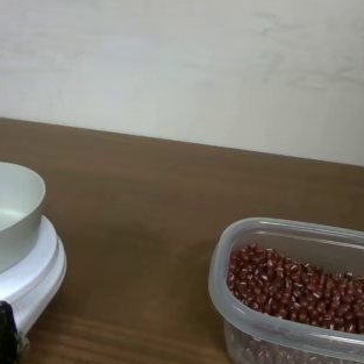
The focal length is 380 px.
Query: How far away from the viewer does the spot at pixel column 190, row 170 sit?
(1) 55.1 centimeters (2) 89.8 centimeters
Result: 1
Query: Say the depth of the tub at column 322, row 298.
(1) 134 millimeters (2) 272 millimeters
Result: 2
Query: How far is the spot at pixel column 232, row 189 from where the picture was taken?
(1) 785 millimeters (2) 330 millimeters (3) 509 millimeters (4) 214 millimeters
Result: 3
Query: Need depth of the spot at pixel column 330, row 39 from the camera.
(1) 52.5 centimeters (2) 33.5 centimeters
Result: 1
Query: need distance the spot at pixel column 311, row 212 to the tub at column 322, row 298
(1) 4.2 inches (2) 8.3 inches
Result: 2
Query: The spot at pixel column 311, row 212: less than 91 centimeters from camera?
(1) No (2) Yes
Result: 2
